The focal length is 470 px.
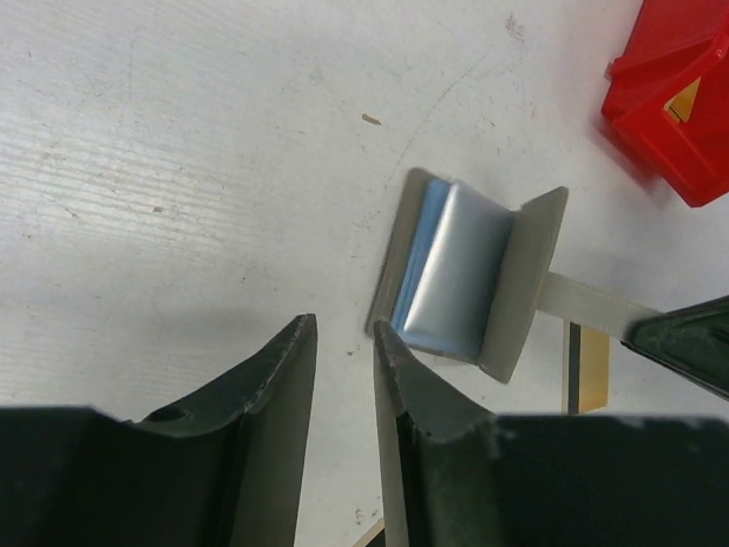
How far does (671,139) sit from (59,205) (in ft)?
1.23

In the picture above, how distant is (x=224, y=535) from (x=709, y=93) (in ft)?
1.63

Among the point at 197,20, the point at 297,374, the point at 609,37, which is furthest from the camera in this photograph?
the point at 609,37

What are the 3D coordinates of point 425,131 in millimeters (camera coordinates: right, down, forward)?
(36, -85, 278)

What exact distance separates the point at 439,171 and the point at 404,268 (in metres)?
0.06

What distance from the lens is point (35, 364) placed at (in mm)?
193

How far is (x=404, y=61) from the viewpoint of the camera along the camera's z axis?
0.27 m

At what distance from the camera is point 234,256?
0.23 m

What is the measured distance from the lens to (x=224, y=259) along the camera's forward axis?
0.745 feet

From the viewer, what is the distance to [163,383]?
217 millimetres

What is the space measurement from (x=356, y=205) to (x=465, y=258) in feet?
0.27

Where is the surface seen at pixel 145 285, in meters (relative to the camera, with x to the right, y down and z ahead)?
(-0.101, 0.006, 0.211)

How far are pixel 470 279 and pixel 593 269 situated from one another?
12.9 cm

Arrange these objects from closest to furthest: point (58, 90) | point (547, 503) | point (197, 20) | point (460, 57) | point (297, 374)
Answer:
point (547, 503) < point (297, 374) < point (58, 90) < point (197, 20) < point (460, 57)

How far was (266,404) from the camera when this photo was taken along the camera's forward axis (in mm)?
80

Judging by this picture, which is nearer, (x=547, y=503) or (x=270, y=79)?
(x=547, y=503)

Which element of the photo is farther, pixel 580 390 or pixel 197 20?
pixel 580 390

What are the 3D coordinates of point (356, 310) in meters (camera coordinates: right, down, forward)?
(-0.004, 0.021, 0.264)

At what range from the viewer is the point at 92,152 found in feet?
0.65

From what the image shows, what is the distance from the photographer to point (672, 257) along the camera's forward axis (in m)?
0.41

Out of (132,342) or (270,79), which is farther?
(270,79)

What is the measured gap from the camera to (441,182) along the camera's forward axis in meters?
0.28

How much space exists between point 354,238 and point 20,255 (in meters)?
0.15
